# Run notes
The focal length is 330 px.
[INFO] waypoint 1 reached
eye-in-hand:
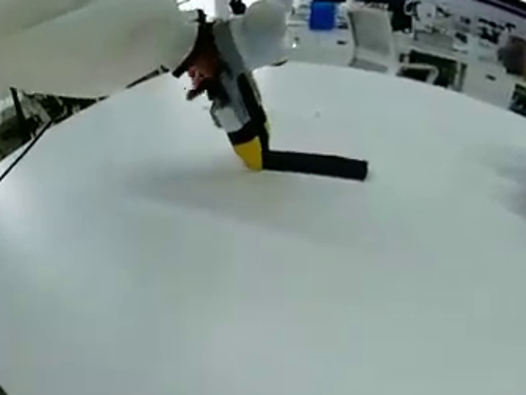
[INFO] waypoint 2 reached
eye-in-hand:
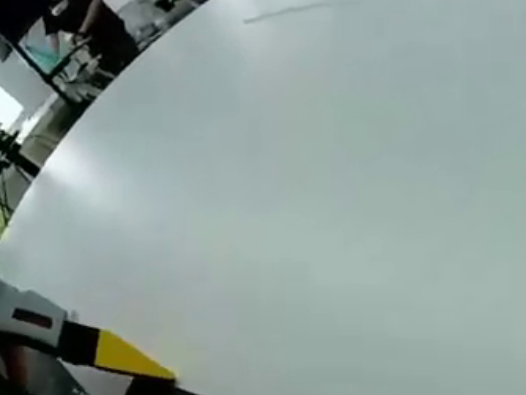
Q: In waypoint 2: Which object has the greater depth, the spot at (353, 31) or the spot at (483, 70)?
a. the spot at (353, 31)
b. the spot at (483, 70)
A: a. the spot at (353, 31)
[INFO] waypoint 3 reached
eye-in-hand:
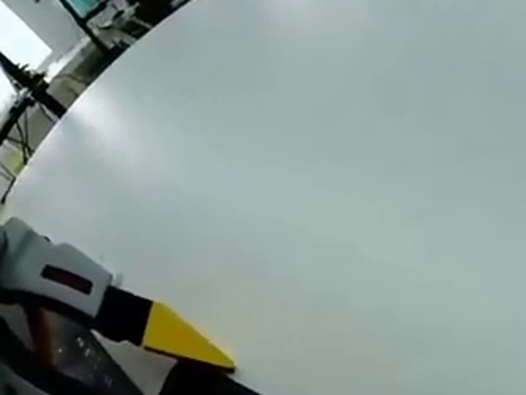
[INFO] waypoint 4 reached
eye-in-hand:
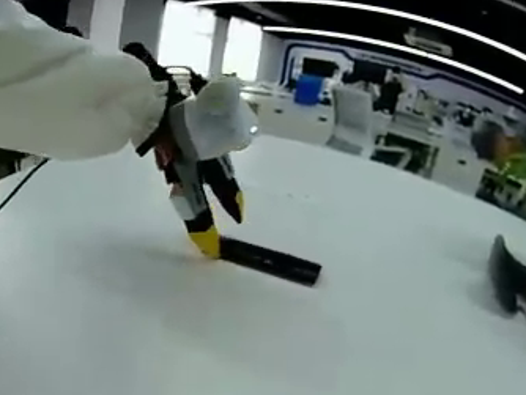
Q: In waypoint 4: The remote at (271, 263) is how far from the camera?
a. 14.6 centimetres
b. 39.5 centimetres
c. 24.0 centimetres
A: b. 39.5 centimetres
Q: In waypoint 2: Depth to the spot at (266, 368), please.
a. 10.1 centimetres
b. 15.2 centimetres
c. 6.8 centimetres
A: b. 15.2 centimetres
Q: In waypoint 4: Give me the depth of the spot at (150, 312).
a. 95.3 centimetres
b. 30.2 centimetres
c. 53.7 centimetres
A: b. 30.2 centimetres
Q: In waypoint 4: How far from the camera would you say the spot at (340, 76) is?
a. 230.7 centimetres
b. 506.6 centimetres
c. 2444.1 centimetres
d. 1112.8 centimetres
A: b. 506.6 centimetres
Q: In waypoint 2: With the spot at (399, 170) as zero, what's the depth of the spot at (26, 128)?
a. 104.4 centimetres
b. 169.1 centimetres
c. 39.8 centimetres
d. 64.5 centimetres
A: b. 169.1 centimetres
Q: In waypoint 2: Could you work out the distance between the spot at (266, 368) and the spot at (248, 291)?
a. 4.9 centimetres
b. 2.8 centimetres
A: a. 4.9 centimetres
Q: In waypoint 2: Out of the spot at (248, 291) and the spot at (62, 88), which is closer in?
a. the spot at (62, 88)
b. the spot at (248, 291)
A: b. the spot at (248, 291)
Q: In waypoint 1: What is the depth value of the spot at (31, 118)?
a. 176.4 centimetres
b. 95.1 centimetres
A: a. 176.4 centimetres
